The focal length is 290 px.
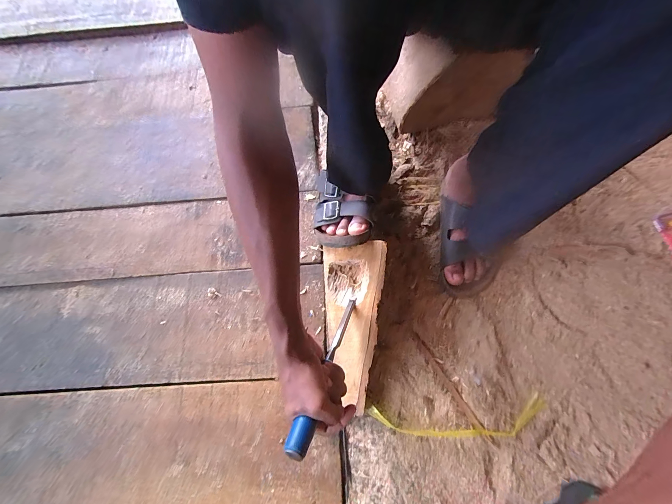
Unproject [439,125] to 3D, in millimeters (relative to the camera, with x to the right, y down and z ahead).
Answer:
(217, -264, 596)

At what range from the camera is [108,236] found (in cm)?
55.7

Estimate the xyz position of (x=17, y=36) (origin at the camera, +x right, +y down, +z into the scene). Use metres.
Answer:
(-0.869, -0.588, 0.777)

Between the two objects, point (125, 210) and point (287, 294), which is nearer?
point (287, 294)

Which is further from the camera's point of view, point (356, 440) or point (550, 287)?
point (550, 287)

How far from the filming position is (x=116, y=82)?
71.6 centimetres

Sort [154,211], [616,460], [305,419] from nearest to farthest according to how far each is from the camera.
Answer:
1. [305,419]
2. [616,460]
3. [154,211]

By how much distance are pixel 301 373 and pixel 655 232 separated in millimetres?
674

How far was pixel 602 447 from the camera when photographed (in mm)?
434

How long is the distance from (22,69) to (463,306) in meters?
1.25

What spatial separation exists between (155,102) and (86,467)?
28.72 inches

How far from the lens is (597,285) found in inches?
19.86

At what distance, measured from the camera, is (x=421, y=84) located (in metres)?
0.48

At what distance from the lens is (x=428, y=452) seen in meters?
0.42

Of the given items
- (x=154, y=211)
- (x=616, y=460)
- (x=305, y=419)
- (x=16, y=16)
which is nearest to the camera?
(x=305, y=419)

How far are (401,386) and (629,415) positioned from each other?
1.184ft

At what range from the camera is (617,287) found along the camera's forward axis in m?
0.50

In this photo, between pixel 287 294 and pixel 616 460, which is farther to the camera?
pixel 616 460

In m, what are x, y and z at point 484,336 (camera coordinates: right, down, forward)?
(0.251, 0.143, 0.483)

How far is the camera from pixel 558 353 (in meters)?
0.48

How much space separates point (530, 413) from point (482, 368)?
0.09m

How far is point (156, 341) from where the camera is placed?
497 mm

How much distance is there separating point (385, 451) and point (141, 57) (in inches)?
41.03
